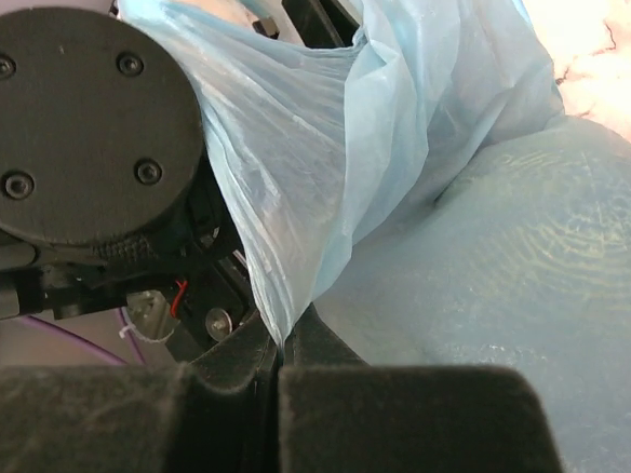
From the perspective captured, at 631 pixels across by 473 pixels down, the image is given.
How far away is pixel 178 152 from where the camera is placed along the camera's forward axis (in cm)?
10.0

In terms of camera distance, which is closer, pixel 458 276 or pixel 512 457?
pixel 512 457

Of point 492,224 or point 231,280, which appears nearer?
point 492,224

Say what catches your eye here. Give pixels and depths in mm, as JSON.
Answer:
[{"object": "black round cap", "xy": [67, 138], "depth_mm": 91}]

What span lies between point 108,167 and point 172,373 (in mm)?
73

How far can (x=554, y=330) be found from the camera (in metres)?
0.245

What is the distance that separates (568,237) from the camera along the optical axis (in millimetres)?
247

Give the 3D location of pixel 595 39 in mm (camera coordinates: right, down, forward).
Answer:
(154, -108, 234)

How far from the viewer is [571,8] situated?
0.783 ft

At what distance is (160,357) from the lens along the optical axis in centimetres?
43.1

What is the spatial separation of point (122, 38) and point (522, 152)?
239 millimetres

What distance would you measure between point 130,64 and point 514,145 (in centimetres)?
23.9

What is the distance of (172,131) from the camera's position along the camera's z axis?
10.1cm

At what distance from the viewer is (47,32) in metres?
0.093

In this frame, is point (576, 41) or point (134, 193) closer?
point (134, 193)

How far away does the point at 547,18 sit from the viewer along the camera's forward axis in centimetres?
24.5

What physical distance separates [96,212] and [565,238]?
249mm

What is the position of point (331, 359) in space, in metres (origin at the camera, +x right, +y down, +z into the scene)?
(0.003, 0.024, 0.082)
